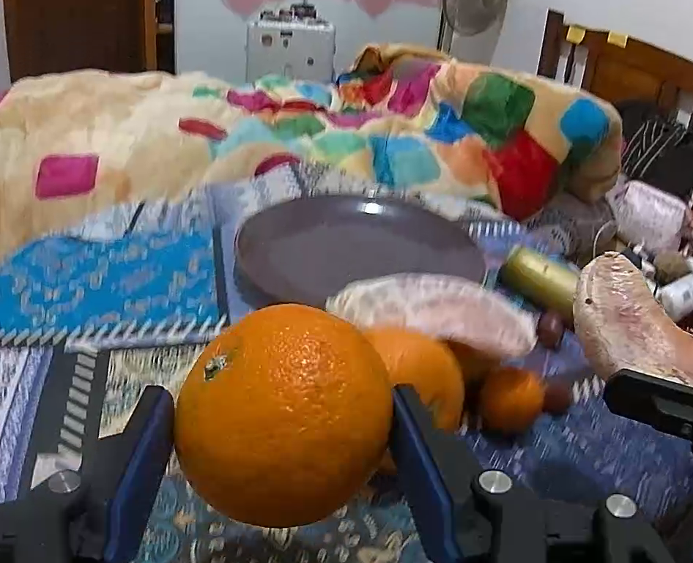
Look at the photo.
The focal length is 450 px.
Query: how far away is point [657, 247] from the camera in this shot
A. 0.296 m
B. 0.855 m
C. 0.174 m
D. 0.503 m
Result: B.
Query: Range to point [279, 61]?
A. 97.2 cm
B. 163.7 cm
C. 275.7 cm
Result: B.
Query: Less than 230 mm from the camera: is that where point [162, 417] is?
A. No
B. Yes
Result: B.
